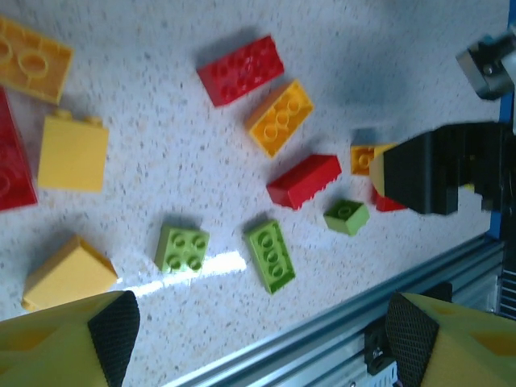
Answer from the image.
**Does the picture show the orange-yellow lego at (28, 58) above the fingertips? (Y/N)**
Y.

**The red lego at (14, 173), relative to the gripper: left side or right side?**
left

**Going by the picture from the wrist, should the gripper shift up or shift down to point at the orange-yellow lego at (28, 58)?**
up

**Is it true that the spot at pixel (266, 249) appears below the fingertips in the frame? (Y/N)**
N.

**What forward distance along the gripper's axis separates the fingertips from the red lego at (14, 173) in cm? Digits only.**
8.3

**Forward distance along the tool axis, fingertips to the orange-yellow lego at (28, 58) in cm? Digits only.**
10.9

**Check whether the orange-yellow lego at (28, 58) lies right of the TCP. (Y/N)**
N.

